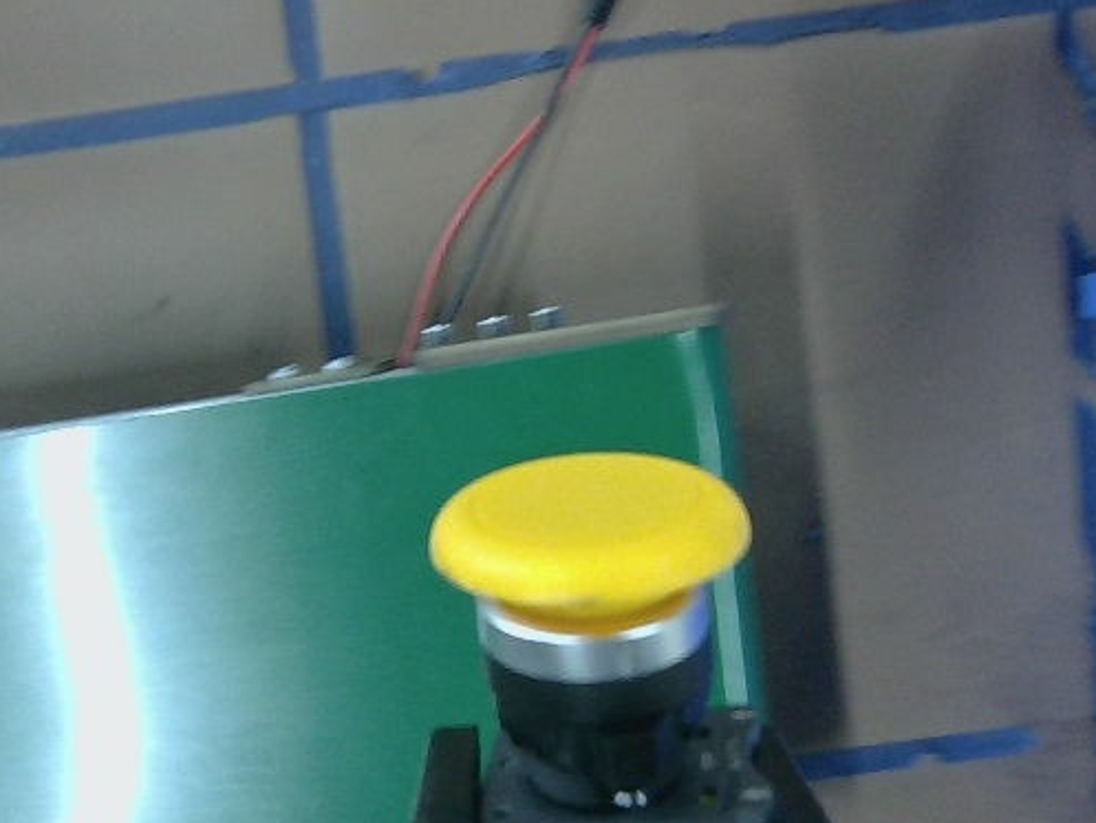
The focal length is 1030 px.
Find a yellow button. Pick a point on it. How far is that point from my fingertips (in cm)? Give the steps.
Where the fingertips would meet: at (602, 788), depth ~ 16.0 cm
Yellow button: at (589, 539), depth ~ 13.2 cm
Ahead = object depth - fingertip depth = 13.2 - 16.0 = -2.8 cm
Right of the fingertips ~ -0.4 cm
Down from the fingertips ~ -4.2 cm
Straight-line distance = sqrt(ahead**2 + right**2 + down**2) = sqrt((-2.8)**2 + (-0.4)**2 + (-4.2)**2) = 5.1 cm
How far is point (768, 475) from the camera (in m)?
0.34
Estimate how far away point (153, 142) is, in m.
0.33
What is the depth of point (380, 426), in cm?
26.7
